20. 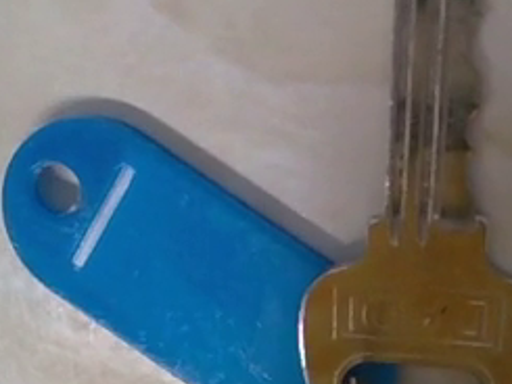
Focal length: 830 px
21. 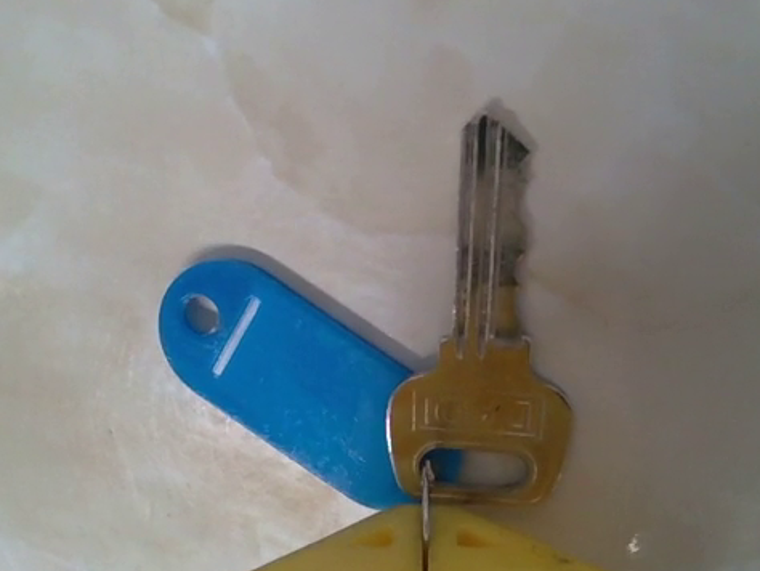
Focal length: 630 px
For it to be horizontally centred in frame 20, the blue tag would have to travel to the right.
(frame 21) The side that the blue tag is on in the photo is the left.
